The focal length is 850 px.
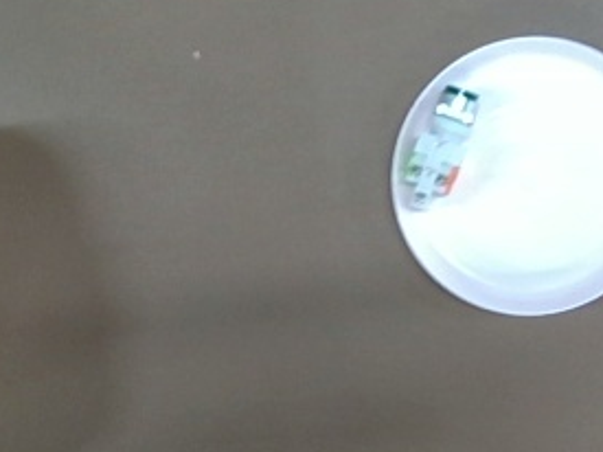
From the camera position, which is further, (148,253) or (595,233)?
(148,253)

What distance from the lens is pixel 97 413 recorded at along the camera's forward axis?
2.201 feet

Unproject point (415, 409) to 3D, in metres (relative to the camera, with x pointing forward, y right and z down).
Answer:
(0.608, 0.083, 0.134)

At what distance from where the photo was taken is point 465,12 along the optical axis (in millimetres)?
581

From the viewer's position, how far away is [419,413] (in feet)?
1.991

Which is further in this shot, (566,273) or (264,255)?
(264,255)

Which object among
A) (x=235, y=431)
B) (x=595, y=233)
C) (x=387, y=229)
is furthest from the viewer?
(x=235, y=431)

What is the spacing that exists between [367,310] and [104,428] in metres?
0.231

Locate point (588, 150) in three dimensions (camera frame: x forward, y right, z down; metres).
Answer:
(0.561, 0.193, -0.051)

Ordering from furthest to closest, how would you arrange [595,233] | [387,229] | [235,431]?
1. [235,431]
2. [387,229]
3. [595,233]

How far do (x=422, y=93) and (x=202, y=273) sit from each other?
206mm

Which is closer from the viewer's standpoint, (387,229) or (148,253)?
(387,229)

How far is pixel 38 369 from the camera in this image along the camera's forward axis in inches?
26.78

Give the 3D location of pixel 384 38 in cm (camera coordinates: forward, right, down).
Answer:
(59.6, 5.8, -12.7)

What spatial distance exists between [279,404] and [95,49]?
290mm

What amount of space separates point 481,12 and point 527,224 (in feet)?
0.479

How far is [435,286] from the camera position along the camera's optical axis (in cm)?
59.8

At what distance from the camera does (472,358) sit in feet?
1.951

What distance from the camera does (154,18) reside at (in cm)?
63.6

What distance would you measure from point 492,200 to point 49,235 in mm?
333

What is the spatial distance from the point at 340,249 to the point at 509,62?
173mm

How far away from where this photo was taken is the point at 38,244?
0.672 m

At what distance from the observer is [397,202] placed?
587mm
